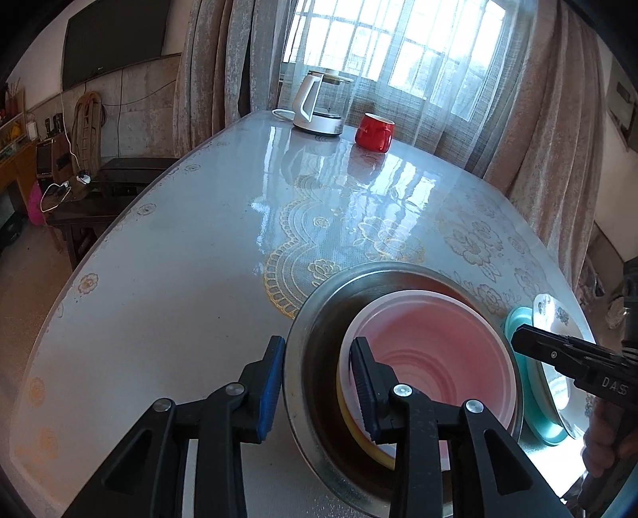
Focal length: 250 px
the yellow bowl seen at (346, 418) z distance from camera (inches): 3.8
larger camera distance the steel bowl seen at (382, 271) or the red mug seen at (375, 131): red mug
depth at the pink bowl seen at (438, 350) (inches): 6.3
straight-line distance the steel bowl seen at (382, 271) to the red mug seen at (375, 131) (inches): 18.8
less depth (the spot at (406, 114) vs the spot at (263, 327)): spot at (263, 327)
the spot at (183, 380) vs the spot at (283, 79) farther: spot at (283, 79)
